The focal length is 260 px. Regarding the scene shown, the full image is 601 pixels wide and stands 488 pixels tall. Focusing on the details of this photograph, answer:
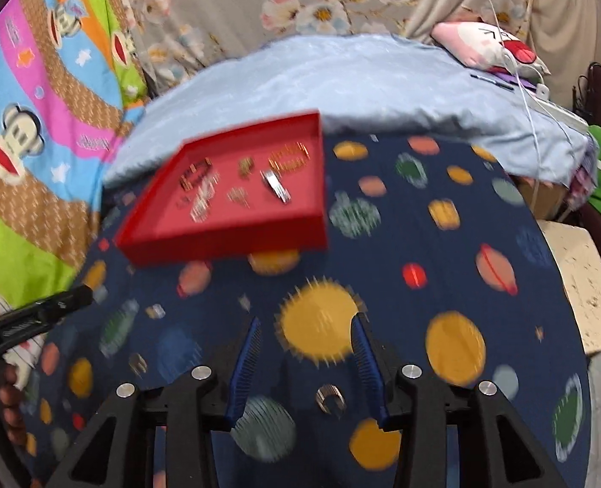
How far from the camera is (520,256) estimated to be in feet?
0.64

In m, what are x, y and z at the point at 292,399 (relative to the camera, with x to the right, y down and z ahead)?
(-0.006, 0.110, 0.164)

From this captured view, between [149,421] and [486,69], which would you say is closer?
[149,421]

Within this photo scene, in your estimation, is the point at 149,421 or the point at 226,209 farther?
the point at 226,209

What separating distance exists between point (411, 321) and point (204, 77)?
1.11 meters

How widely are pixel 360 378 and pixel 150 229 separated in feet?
1.04

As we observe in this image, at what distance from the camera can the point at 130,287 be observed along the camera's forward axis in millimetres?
272

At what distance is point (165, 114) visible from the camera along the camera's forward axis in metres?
0.63

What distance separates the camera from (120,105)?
61.3 centimetres

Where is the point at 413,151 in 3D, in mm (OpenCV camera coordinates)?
(161, -135, 339)

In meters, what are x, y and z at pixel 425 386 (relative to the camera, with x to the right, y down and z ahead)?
(0.038, 0.042, 0.064)

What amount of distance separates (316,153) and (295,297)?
22.9cm

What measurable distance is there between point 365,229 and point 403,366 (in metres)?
0.19

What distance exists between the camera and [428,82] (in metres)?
0.47

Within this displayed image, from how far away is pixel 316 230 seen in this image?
0.738 feet

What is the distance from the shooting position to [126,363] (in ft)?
0.67

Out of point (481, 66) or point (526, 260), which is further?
point (481, 66)

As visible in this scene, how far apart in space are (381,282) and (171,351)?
19.8 centimetres

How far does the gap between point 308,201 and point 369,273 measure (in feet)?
0.39

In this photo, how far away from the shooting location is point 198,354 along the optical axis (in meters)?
0.20

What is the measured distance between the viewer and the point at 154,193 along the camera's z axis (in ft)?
1.09

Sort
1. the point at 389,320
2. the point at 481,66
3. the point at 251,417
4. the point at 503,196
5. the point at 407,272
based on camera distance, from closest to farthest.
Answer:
the point at 251,417 < the point at 389,320 < the point at 407,272 < the point at 503,196 < the point at 481,66

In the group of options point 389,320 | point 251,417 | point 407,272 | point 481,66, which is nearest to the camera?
point 251,417
